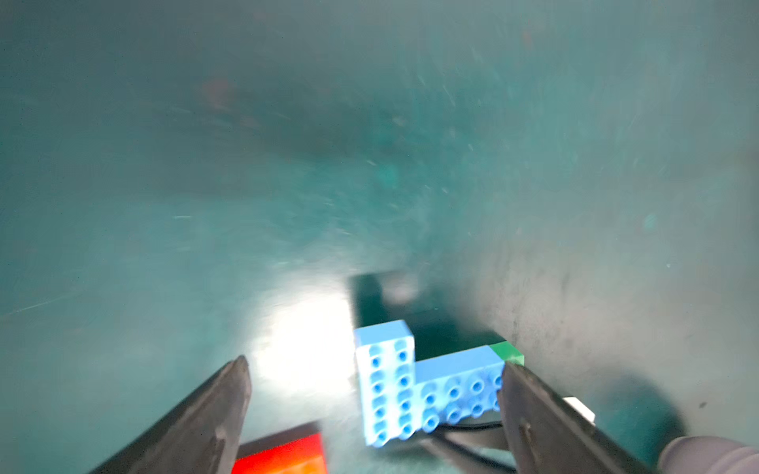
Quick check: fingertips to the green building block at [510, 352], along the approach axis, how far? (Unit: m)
Roughly 0.077 meters.
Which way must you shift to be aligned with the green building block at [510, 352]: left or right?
Right, judging by the image.
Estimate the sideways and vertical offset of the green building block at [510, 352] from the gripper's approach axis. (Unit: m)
It's 0.101 meters to the right and 0.079 meters down in the gripper's frame.
